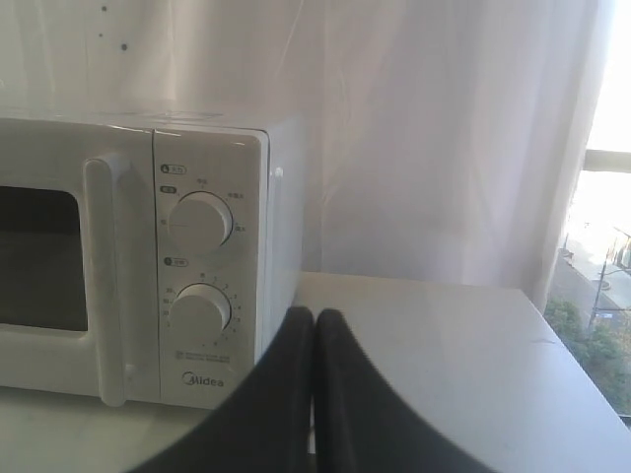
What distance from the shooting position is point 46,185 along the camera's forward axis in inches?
14.75

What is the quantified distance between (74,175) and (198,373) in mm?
185

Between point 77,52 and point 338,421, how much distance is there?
74.4 centimetres

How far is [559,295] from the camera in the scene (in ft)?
2.379

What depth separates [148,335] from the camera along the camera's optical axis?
1.299ft

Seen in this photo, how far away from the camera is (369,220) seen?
2.313 ft

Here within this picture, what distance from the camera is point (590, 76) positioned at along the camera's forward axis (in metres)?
0.597

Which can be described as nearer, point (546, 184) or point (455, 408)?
point (455, 408)

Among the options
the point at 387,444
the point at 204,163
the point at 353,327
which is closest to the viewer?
the point at 387,444

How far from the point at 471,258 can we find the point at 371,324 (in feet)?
0.667

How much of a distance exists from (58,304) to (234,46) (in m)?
0.399

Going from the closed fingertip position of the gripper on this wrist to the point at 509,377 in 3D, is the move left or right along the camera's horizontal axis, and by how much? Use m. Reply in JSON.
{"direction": "right", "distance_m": 0.198}

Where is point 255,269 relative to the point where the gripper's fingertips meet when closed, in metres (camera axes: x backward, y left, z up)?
(-0.251, 0.044, -0.009)

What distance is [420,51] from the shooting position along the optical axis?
2.057 ft

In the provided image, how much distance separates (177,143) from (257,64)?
348mm

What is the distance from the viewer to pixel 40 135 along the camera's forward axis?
0.361 meters

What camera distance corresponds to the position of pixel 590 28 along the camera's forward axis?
0.589 m

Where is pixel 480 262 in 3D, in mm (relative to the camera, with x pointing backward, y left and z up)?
(-702, -240, -68)

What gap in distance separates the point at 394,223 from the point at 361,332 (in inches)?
7.44

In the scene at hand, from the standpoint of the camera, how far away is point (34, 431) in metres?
0.404

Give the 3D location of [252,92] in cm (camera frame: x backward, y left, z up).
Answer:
(-66.9, 8.4, 17.0)

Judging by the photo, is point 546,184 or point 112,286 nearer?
point 112,286

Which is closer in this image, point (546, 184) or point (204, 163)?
point (204, 163)

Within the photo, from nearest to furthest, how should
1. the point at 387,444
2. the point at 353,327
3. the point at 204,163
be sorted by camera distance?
the point at 387,444 < the point at 204,163 < the point at 353,327

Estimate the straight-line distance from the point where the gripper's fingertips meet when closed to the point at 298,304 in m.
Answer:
0.520

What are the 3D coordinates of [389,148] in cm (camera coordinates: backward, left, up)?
(-66.9, -10.4, 9.3)

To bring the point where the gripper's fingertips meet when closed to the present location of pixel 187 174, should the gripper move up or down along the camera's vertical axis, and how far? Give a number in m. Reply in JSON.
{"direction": "up", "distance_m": 0.061}
